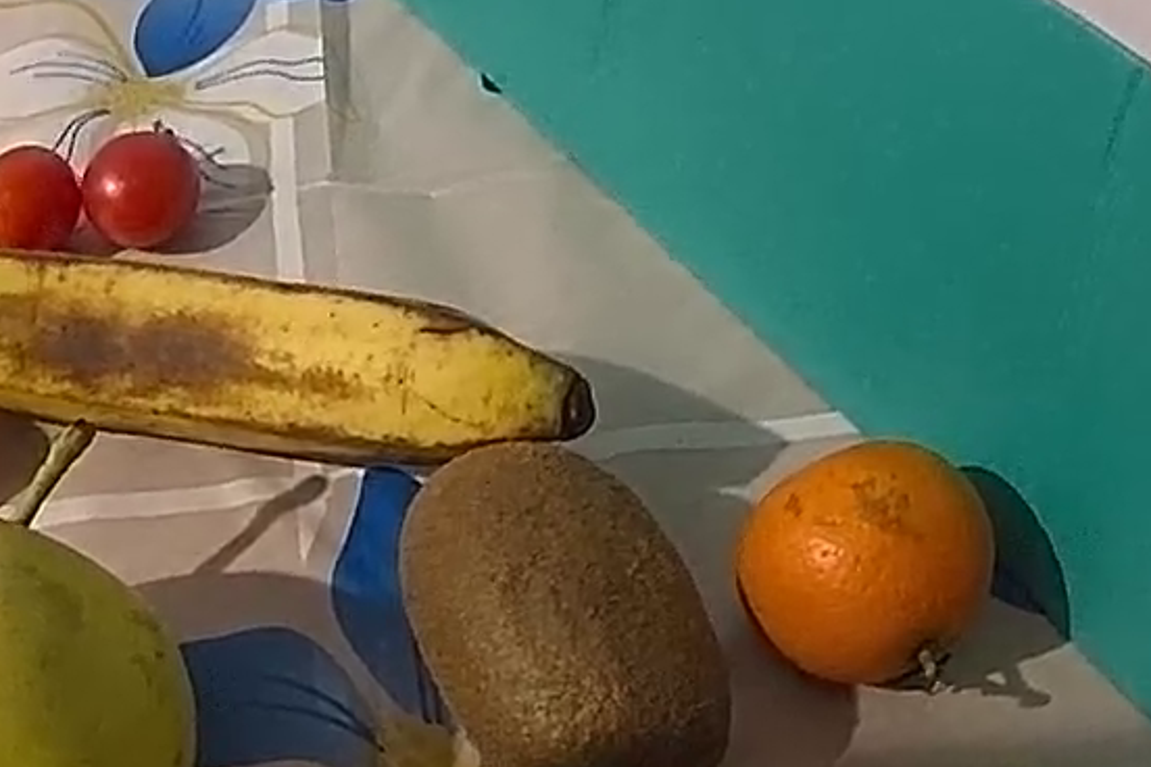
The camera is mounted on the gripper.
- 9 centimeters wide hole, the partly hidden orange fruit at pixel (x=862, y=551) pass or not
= Yes
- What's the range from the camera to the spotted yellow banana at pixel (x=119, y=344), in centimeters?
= 27.0
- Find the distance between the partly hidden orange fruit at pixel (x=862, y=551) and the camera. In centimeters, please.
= 24.1
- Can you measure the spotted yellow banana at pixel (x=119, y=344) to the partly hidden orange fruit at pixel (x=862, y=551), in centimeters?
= 13.7
